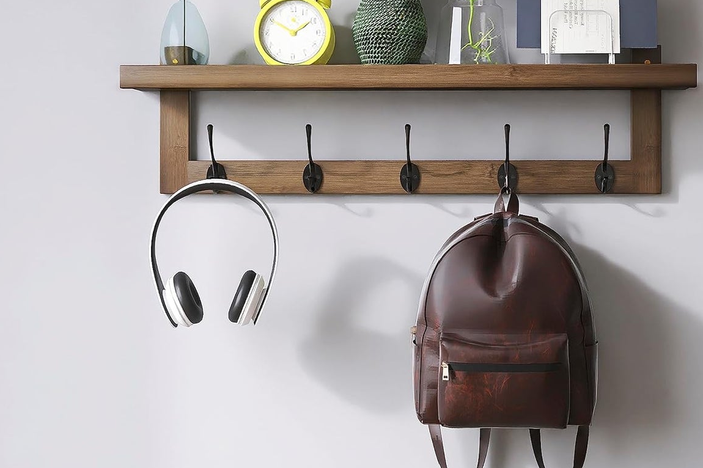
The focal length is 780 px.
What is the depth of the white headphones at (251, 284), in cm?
114.9
